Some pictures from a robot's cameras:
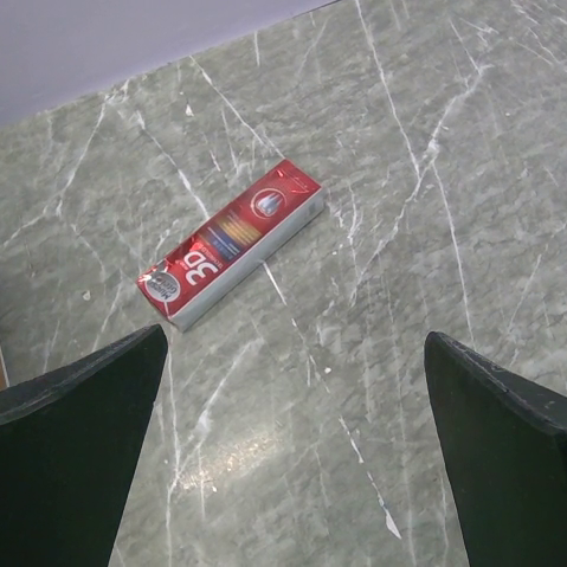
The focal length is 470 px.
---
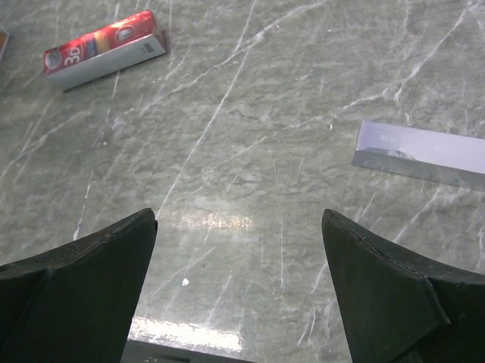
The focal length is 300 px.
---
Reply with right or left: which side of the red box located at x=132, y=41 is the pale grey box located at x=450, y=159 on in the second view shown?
right
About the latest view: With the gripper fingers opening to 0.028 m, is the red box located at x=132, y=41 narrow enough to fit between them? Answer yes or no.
no
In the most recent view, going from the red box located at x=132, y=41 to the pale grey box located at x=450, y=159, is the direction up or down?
down
